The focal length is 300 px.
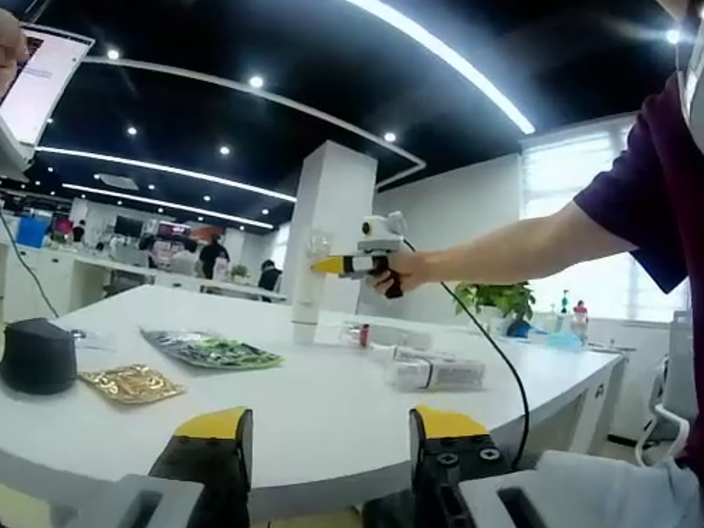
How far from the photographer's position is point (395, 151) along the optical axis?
3.29 m

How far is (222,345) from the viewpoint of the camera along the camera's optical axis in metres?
0.31

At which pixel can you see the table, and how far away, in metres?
(314, 423), 0.169 metres

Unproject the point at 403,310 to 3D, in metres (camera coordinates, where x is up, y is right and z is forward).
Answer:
(-0.521, 0.592, 3.356)

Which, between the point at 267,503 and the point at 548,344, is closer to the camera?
the point at 267,503

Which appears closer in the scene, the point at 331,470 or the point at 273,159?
the point at 331,470

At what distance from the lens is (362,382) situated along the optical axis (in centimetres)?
28.3

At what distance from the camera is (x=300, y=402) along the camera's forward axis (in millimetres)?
202

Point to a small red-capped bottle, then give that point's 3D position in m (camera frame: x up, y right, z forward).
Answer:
(362, 334), at (-0.120, 0.019, 0.505)

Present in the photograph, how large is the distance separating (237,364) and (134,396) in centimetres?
13.1

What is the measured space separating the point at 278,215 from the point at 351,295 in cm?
269.7

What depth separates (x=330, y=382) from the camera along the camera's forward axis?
26.7cm

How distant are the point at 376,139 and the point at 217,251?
222.2 cm

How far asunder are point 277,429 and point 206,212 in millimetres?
5625

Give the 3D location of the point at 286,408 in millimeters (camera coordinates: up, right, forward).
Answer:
(-99, -44, 185)

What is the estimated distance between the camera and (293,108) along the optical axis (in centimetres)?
280.6

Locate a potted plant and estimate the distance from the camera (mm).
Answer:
(501, 298), 1095 mm

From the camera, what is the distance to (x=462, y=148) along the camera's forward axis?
3.07 metres

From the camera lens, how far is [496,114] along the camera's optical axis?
2401 millimetres

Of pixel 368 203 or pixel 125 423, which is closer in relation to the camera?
pixel 125 423

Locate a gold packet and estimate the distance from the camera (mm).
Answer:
(132, 383), 141 mm

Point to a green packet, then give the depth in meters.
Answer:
(212, 349), 0.280 meters
